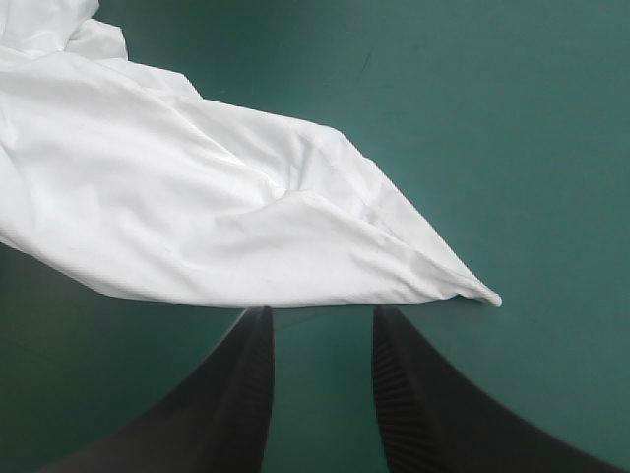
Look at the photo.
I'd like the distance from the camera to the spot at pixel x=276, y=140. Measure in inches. I'd estimate 14.0 inches.
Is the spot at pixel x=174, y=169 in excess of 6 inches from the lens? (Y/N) Y.
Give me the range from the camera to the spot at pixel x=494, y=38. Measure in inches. It's 14.2 inches away.
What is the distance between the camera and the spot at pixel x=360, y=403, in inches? Estimated at 12.4 inches.
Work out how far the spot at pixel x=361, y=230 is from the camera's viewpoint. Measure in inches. Estimated at 13.2 inches.
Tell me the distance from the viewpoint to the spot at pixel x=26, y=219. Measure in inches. The spot at pixel x=26, y=219 sits about 13.7 inches away.
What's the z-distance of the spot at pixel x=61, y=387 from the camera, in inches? Roughly 13.1 inches from the viewpoint.
